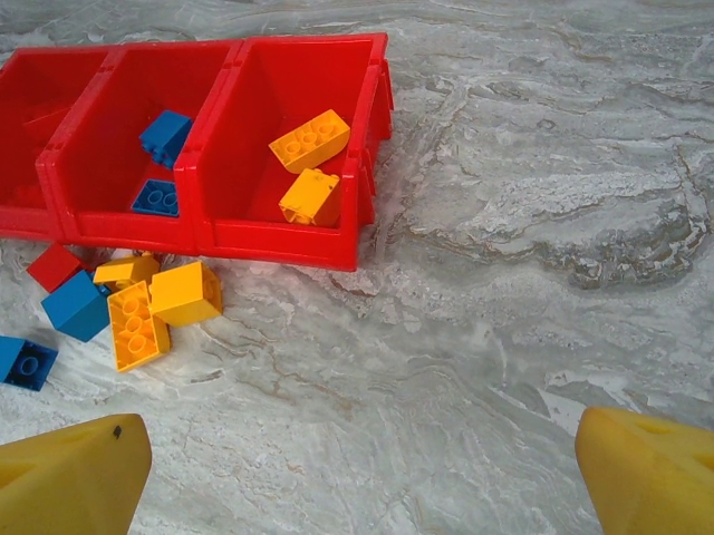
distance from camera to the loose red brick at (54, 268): 33.8 centimeters.
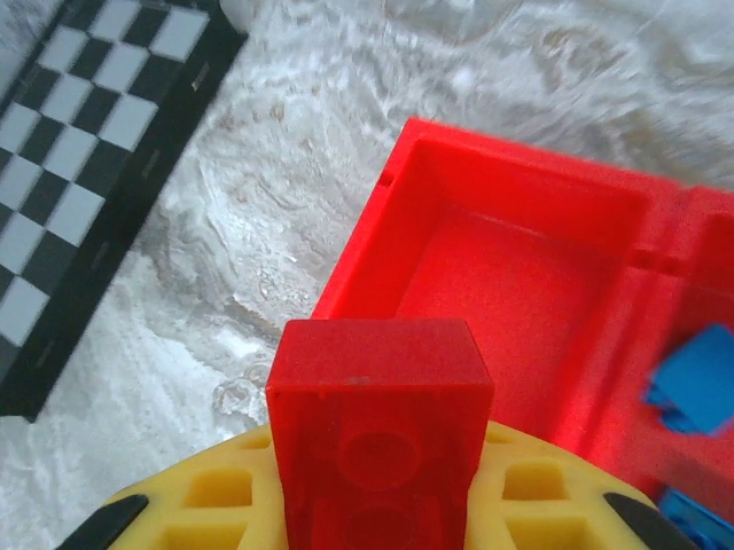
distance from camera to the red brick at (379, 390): 5.7 centimeters.
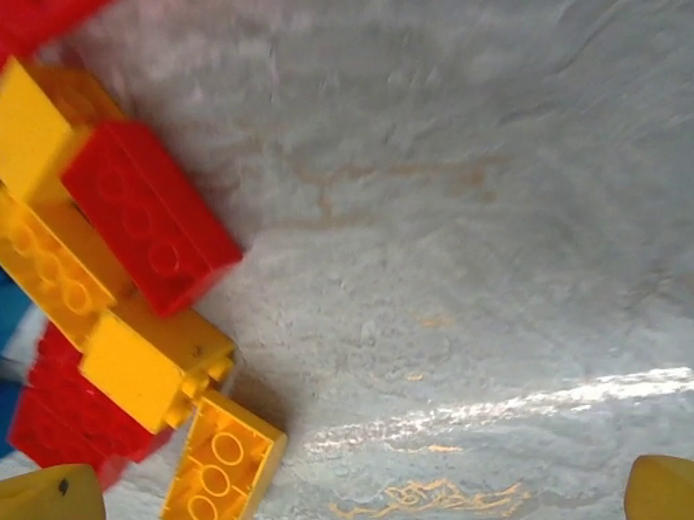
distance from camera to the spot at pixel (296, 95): 18.2 centimeters.
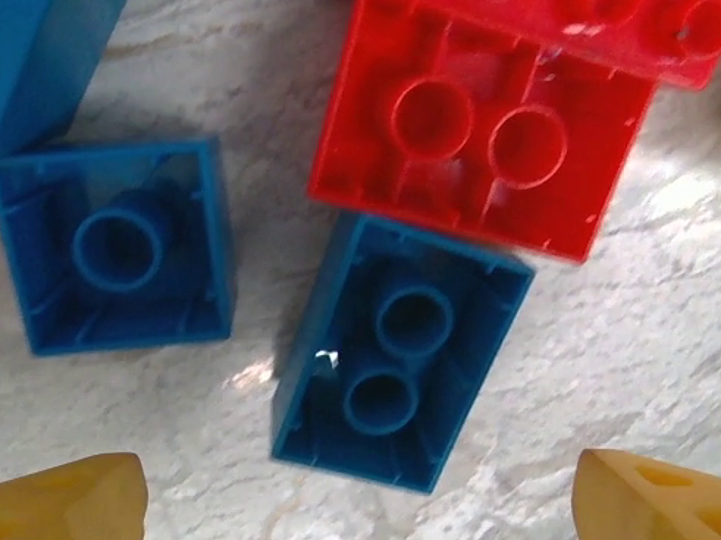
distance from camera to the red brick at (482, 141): 9.0 centimeters.
